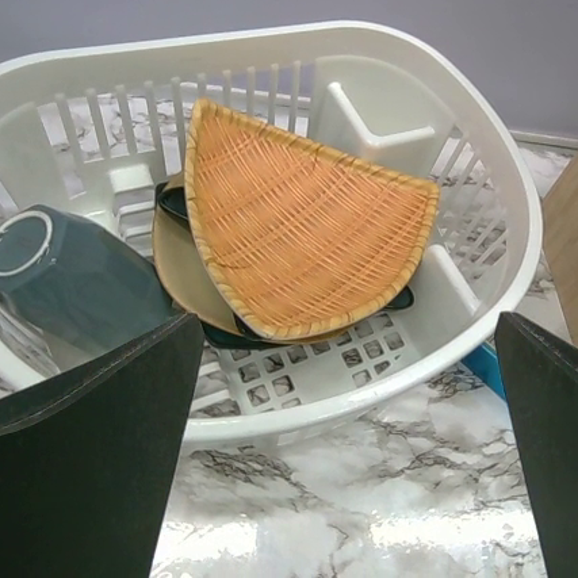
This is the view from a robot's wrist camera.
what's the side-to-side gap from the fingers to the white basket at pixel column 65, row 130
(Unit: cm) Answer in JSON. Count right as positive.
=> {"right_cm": -23.9}
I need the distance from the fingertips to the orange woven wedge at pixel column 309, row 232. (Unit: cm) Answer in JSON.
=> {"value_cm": 31.8}
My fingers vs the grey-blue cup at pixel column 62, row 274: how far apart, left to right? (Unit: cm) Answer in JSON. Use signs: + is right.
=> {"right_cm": -18.2}
